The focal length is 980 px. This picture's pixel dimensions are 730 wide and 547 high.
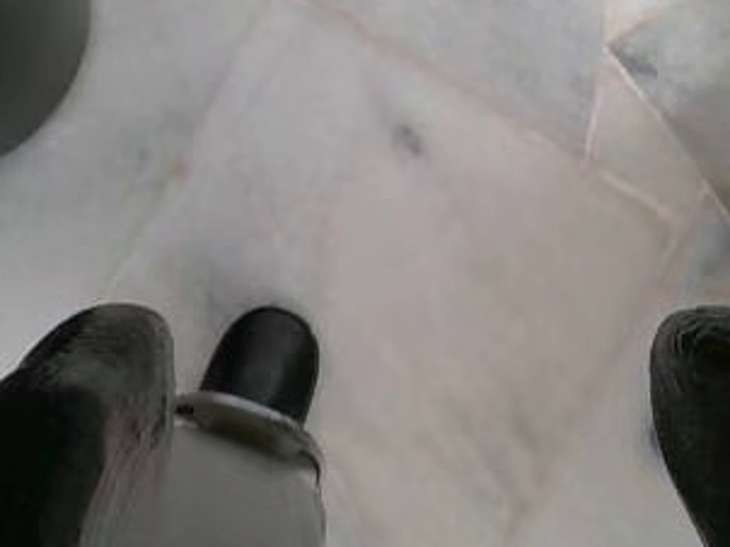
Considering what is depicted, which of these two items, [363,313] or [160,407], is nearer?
[160,407]

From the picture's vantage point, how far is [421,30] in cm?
66.1

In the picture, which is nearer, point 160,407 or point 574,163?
point 160,407

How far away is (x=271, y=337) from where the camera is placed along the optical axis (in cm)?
61.7

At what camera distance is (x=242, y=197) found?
2.125 ft

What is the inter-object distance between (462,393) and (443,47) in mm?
230

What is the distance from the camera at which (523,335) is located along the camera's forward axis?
0.648 metres

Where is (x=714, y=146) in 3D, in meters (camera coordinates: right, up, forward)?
(0.229, 0.084, 0.668)

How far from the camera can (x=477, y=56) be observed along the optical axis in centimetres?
66.1

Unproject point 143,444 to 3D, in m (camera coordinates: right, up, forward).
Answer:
(-0.019, -0.015, 0.082)

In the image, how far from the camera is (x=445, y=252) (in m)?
0.650

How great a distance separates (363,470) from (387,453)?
0.019 meters

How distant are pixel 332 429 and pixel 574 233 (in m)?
0.204

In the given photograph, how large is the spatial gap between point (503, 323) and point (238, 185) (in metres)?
0.197

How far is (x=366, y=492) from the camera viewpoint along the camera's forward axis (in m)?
0.635

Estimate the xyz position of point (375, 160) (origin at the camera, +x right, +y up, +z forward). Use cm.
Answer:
(0.6, 7.4, 65.3)

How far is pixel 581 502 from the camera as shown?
64.0cm

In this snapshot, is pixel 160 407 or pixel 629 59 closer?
pixel 160 407

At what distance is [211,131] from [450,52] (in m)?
0.169

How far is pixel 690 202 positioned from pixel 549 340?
131 millimetres

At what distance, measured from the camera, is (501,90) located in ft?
2.168
